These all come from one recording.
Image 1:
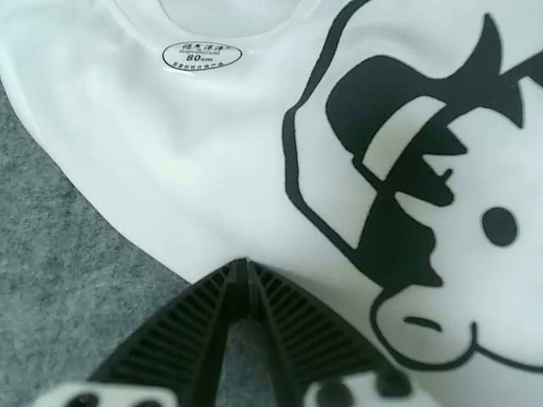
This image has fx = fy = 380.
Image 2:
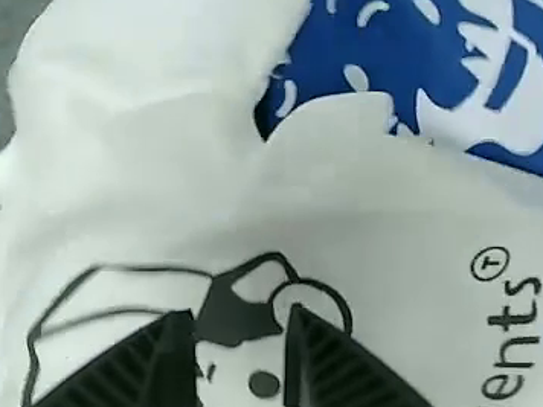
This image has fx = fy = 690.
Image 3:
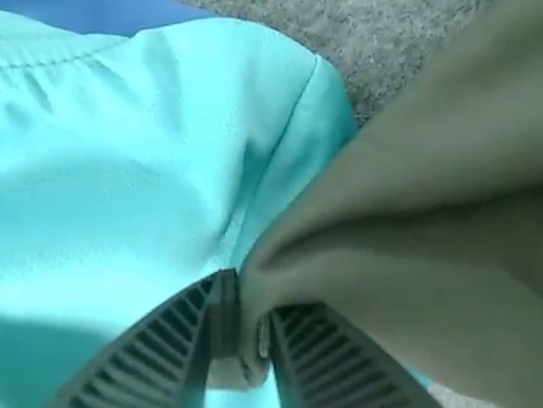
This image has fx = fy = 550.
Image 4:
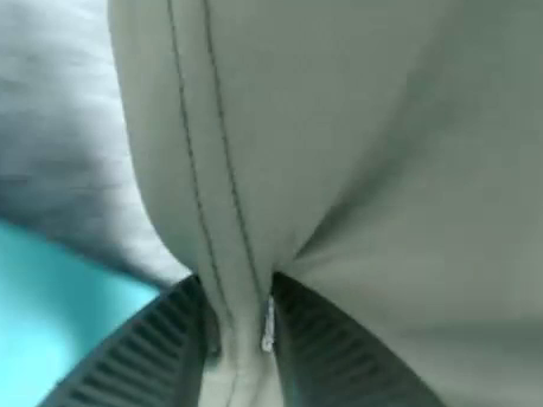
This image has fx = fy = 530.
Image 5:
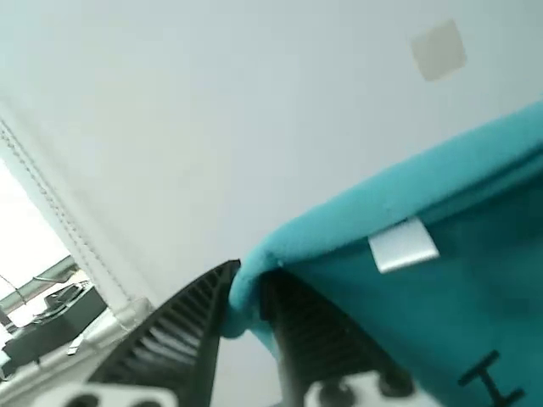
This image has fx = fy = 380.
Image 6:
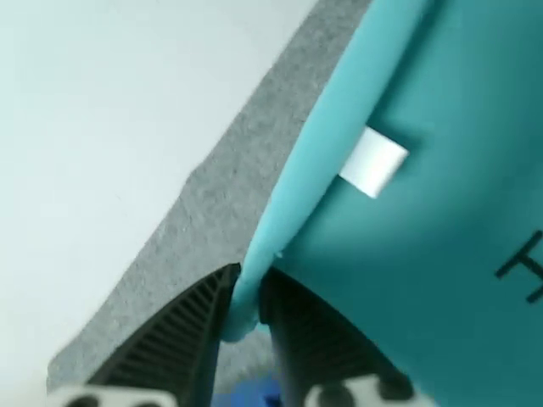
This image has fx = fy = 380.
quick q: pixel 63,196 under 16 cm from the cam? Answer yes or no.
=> no
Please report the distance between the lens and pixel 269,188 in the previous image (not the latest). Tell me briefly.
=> About 49.0 cm from the camera.
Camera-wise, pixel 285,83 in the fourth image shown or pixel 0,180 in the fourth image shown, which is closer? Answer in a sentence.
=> Pixel 285,83 in the fourth image shown sits closer.
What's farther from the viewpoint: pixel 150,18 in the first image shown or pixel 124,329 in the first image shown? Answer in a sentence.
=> My answer is pixel 150,18 in the first image shown.
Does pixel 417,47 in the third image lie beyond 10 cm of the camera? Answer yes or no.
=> yes
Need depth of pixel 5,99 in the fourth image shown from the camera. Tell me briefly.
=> About 13.5 cm from the camera.
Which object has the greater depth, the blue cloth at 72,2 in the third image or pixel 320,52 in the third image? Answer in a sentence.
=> Pixel 320,52 in the third image is the farther one.
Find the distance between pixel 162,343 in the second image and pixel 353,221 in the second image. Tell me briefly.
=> About 10.5 cm apart.
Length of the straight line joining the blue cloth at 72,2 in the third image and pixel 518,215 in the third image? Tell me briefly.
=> Around 14.7 cm, point to point.
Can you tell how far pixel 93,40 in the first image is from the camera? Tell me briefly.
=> Estimated at 16.0 cm.
